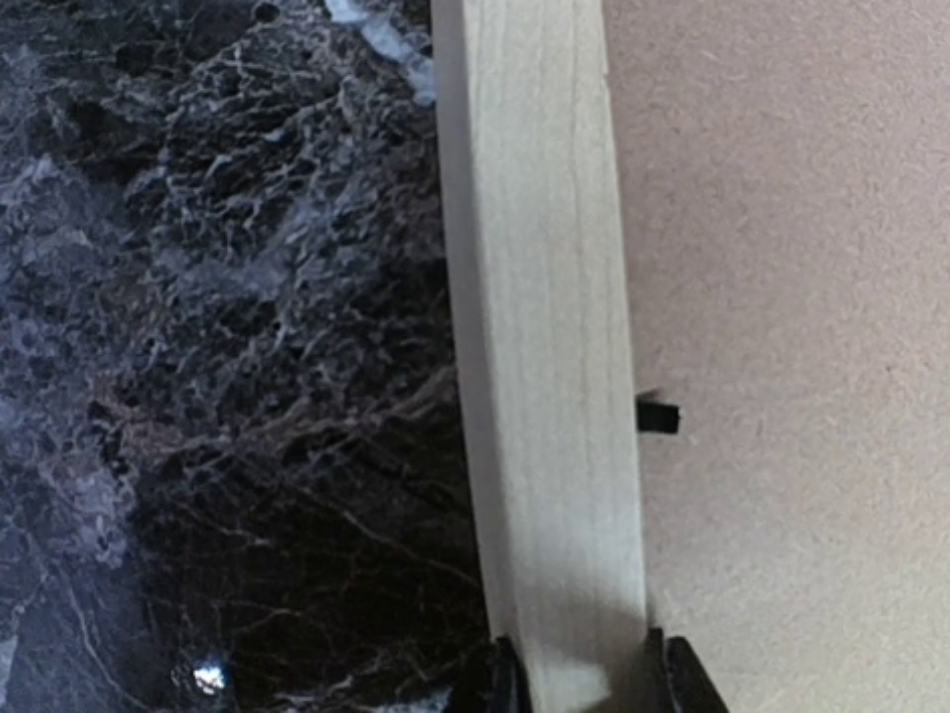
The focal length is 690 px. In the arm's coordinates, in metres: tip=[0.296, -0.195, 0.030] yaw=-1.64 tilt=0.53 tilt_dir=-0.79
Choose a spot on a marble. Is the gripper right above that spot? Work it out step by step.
Marble: at (210, 550)
Where the gripper would land: (582, 669)
Offset right in the image ≈ -0.053 m
Offset up in the image ≈ 0.017 m
Image right, in the arm's axes = (cos(yaw), sin(yaw)) = (cos(-1.64), sin(-1.64)) = (-0.069, -0.998)
Image up, in the arm's axes = (-sin(yaw), cos(yaw)) = (0.998, -0.069)
Move = offset right × image right + offset up × image up = -0.053 × (-0.069, -0.998) + 0.017 × (0.998, -0.069) = (0.021, 0.052) m
New position = tip + move = (0.296, -0.195) + (0.021, 0.052) = (0.317, -0.143) m
Length of the move = √(0.021² + 0.052²) = 0.056 m
Lined up (within 0.02 m)? 0.056 ≥ 0.02, so no
